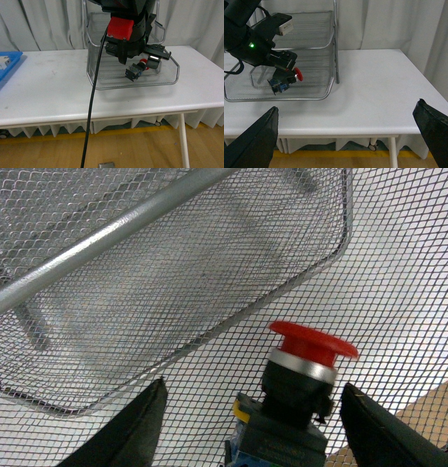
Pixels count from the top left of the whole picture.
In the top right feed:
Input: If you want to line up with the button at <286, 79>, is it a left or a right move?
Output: left
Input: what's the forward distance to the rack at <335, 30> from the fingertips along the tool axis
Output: ~402 mm
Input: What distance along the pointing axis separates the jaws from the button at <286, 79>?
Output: ~230 mm
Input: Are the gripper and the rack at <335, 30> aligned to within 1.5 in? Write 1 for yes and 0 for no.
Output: 0
